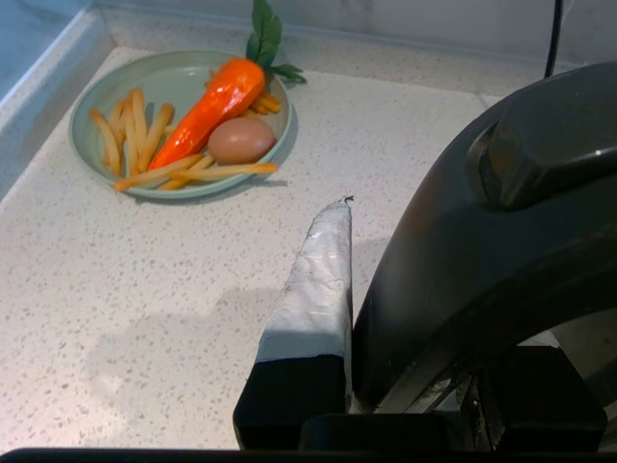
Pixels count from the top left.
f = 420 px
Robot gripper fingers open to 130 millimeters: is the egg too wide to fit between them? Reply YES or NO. NO
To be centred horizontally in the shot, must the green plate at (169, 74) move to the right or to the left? right
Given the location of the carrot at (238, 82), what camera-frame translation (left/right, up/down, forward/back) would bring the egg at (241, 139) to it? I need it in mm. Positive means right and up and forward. [-11, +61, +28]
